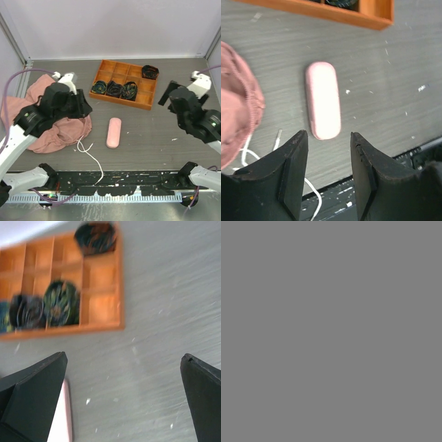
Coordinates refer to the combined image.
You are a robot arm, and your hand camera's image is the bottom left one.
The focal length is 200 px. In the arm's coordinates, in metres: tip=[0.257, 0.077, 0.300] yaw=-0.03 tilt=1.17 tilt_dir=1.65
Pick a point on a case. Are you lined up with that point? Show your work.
Case: at (65, 423)
Going straight down, the gripper lands at: (158, 379)
Offset right in the image ≈ -0.195 m
Offset up in the image ≈ -0.090 m
Image right, in the arm's axes = (cos(yaw), sin(yaw)) = (cos(-0.03), sin(-0.03)) = (1.000, -0.030)
Image up, in the arm's axes = (-sin(yaw), cos(yaw)) = (0.030, 1.000)
Move = offset right × image right + offset up × image up = -0.195 × (1.000, -0.030) + (-0.090) × (0.030, 1.000) = (-0.198, -0.084) m
Goal = tip + move = (0.257, 0.077) + (-0.198, -0.084) = (0.059, -0.007) m
Length of the move = √((-0.198)² + (-0.084)²) = 0.215 m
Lined up (within 0.02 m)? 0.215 ≥ 0.02, so no
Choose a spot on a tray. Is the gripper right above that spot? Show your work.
Tray: at (100, 276)
Going straight down, the gripper lands at: (158, 379)
Offset right in the image ≈ -0.128 m
Offset up in the image ≈ 0.255 m
Image right, in the arm's axes = (cos(yaw), sin(yaw)) = (cos(-0.03), sin(-0.03)) = (1.000, -0.030)
Image up, in the arm's axes = (-sin(yaw), cos(yaw)) = (0.030, 1.000)
Move = offset right × image right + offset up × image up = -0.128 × (1.000, -0.030) + 0.255 × (0.030, 1.000) = (-0.120, 0.259) m
Goal = tip + move = (0.257, 0.077) + (-0.120, 0.259) = (0.137, 0.336) m
Length of the move = √((-0.120)² + 0.259²) = 0.285 m
Lined up (within 0.02 m)? 0.285 ≥ 0.02, so no
